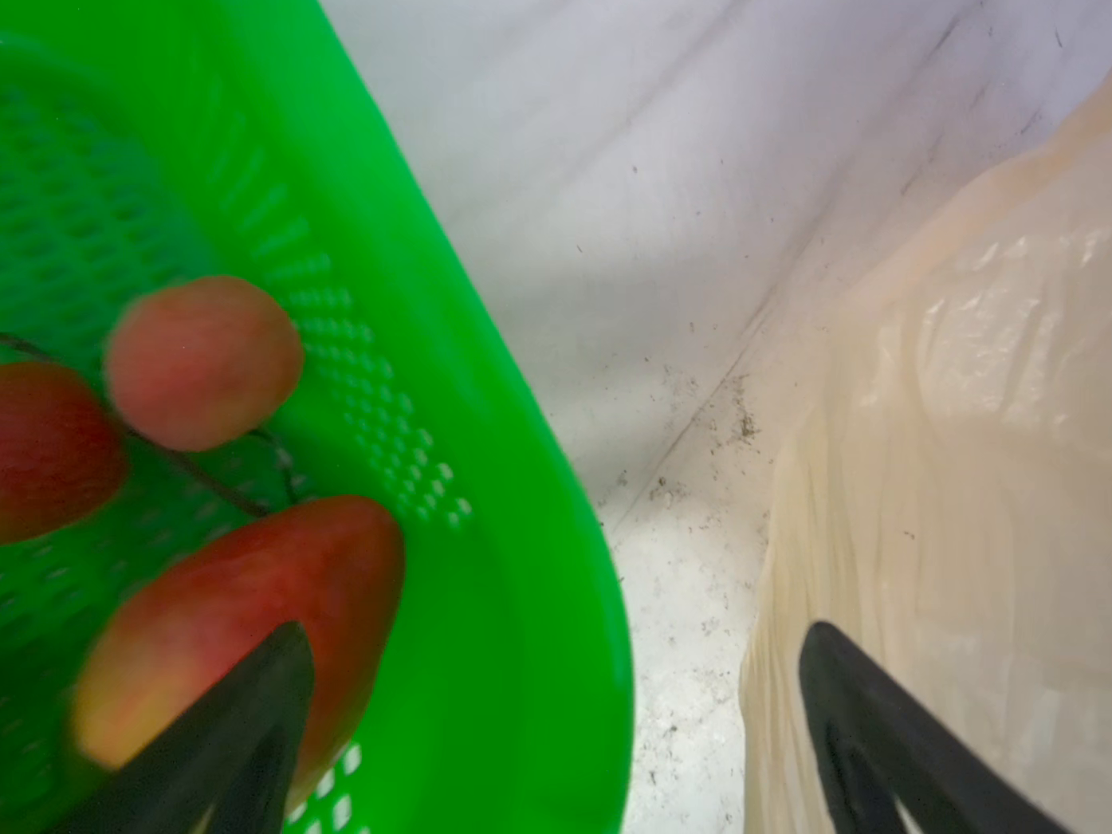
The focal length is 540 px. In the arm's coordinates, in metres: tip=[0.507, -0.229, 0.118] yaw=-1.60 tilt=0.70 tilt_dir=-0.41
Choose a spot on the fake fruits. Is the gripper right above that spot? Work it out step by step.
Fake fruits: at (242, 604)
Where the gripper would land: (552, 654)
Error right in the image: about -0.058 m
Error up in the image: about 0.003 m
Image right, in the arm's axes = (cos(yaw), sin(yaw)) = (cos(-1.60), sin(-1.60)) = (-0.029, -1.000)
Image up, in the arm's axes = (-sin(yaw), cos(yaw)) = (1.000, -0.029)
Move = error right * image right + error up * image up = -0.058 * (-0.029, -1.000) + 0.003 * (1.000, -0.029) = (0.005, 0.058) m
New position = tip + move = (0.507, -0.229) + (0.005, 0.058) = (0.512, -0.171) m
Distance to move = sqrt(0.005^2 + 0.058^2) = 0.058 m
Lined up (within 0.02 m)? 0.058 >= 0.02, so no
